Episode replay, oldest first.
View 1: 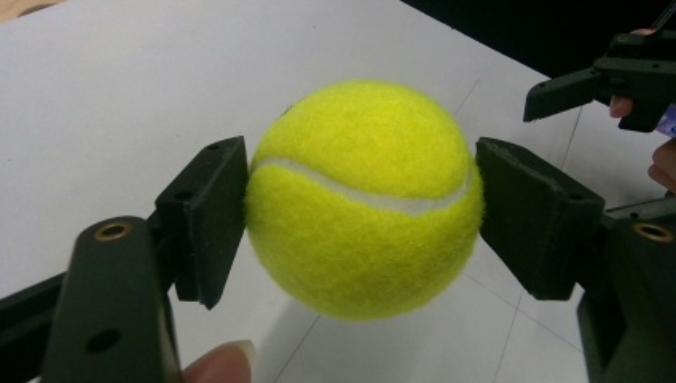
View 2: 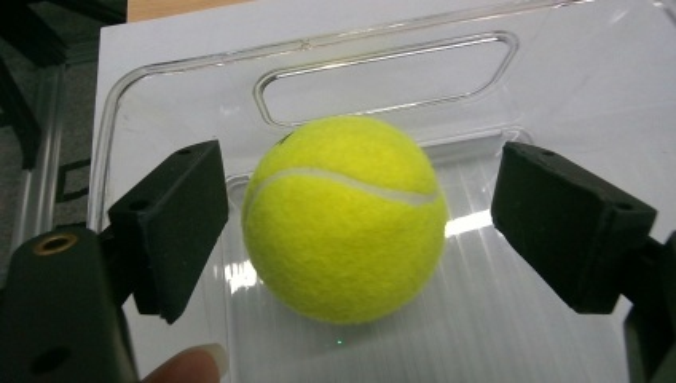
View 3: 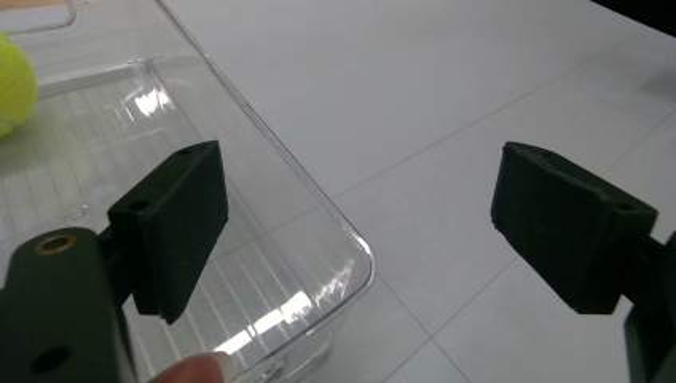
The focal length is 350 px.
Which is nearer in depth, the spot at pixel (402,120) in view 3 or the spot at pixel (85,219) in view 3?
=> For the spot at pixel (402,120) in view 3 versus the spot at pixel (85,219) in view 3, closer to the camera is the spot at pixel (85,219) in view 3.
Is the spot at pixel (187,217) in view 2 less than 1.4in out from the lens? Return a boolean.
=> False
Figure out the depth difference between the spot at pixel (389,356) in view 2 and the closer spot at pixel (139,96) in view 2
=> The extra depth of the spot at pixel (389,356) in view 2 over the spot at pixel (139,96) in view 2 is 1.4in.
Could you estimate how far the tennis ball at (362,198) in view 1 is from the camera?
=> The range from the camera to the tennis ball at (362,198) in view 1 is 2.6in.
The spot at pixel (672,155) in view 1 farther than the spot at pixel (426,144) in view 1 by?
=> Relative to the camera, the spot at pixel (672,155) in view 1 is deeper than the spot at pixel (426,144) in view 1 by 5.8in.
